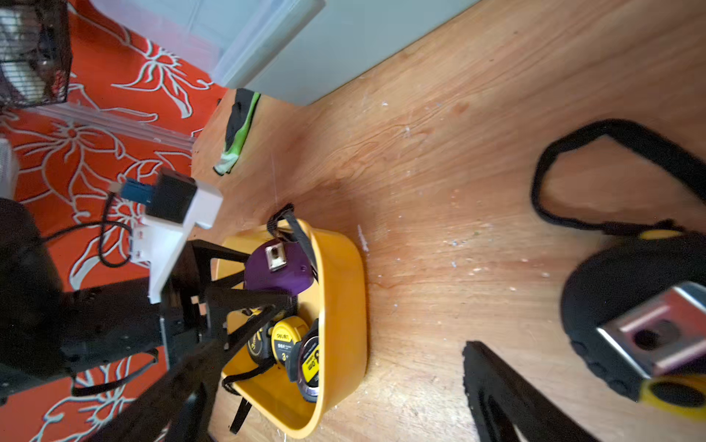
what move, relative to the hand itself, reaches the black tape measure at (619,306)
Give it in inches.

4.4 right, then 0.4 up, then 0.5 forward

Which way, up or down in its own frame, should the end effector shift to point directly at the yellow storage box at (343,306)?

down

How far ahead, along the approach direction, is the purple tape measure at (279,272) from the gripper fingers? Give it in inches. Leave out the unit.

5.2

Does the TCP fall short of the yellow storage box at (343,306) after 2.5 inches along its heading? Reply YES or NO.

YES.

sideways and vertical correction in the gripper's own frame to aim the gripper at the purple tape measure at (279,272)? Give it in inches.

2.6 left, then 2.6 down

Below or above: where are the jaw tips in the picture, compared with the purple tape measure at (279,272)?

Below.

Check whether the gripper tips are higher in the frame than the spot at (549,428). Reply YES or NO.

YES.

